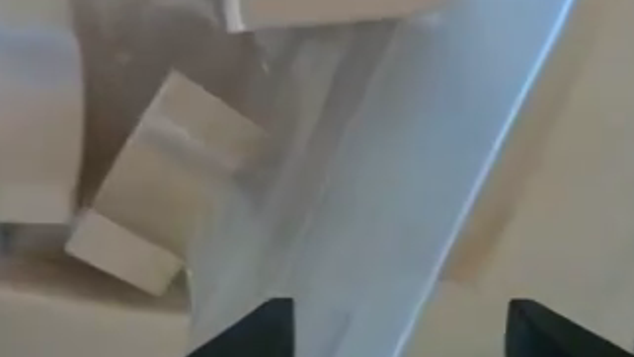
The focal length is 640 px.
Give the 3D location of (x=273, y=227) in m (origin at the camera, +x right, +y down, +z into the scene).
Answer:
(-0.015, 0.018, 0.225)

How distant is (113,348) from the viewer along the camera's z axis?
7.45 inches

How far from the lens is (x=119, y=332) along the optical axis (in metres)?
0.188

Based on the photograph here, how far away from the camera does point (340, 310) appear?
0.241m

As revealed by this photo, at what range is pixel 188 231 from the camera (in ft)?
0.640

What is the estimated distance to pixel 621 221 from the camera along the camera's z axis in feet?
0.858

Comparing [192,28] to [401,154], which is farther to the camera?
[401,154]

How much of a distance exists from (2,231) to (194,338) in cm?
7.1

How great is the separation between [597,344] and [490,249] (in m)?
0.169

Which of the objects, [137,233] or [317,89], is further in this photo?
[317,89]

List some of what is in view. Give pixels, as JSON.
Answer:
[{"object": "clear bin", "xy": [506, 97]}]

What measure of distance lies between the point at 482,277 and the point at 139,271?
135 millimetres

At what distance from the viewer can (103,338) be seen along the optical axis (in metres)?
0.188

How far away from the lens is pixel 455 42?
0.230m

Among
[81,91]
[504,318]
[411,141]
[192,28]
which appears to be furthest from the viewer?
[504,318]

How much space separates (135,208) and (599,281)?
193 millimetres

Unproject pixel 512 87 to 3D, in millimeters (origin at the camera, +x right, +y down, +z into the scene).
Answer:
(47, -22, 152)

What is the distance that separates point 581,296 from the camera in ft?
0.868
